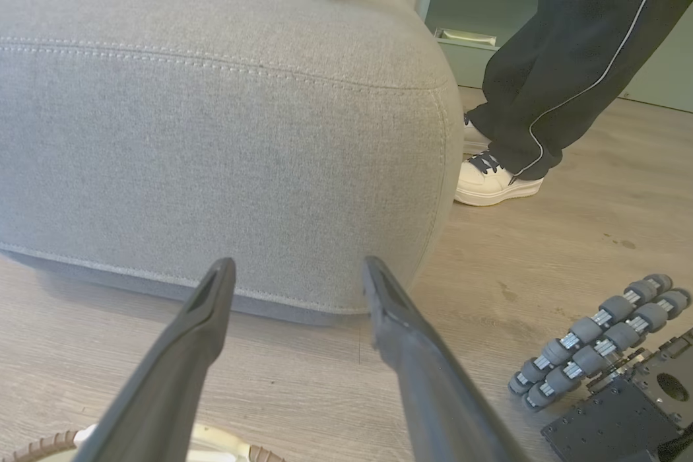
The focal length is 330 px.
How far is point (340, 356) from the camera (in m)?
0.427
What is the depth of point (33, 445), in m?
0.198
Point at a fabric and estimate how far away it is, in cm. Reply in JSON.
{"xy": [561, 70], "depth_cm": 57.3}
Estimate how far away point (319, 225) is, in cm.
27.0
